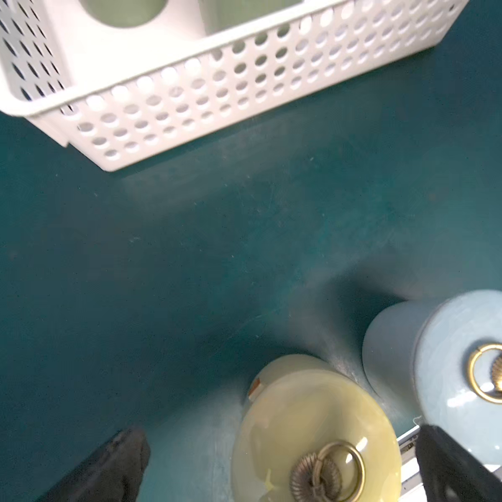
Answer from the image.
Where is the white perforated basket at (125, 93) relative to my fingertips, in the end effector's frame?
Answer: Left 0.090 m, up 0.101 m, forward 0.124 m
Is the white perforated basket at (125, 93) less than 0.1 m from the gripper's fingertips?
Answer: No
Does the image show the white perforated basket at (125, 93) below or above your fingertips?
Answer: Above
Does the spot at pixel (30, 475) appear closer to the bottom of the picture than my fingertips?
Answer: Yes
